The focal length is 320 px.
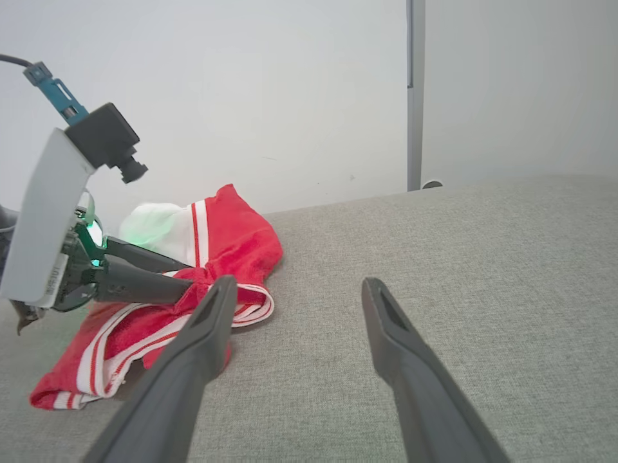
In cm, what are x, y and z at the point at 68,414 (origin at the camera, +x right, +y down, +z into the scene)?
(-15.8, 12.1, 19.8)

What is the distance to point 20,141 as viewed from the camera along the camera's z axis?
1.832 ft

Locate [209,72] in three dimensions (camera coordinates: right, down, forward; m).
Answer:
(-0.166, -0.265, 0.522)

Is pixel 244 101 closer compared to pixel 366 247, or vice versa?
pixel 366 247

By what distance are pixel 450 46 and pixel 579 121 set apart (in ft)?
0.990

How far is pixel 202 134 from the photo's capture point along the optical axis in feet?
1.876

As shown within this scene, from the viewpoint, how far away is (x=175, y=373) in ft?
0.230

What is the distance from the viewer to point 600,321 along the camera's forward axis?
205 millimetres

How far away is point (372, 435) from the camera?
16.7 centimetres

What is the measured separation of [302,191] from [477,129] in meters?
0.351

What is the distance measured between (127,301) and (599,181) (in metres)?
0.503

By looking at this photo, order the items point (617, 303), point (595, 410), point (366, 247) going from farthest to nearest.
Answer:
point (366, 247) → point (617, 303) → point (595, 410)

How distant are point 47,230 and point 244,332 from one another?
0.460 ft

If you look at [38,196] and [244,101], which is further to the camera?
[244,101]

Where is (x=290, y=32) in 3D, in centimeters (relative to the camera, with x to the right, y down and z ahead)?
(-2.9, -31.5, 49.8)

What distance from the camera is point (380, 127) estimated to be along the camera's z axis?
0.579 m

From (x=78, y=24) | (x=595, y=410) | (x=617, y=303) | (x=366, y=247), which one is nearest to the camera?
(x=595, y=410)

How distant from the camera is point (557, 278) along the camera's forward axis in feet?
0.791

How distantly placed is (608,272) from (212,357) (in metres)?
0.294

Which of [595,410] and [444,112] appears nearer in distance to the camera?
[595,410]

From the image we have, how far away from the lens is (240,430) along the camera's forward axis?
17.7 centimetres

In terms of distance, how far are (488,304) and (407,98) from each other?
43.7 cm

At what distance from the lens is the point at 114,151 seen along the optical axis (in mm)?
198
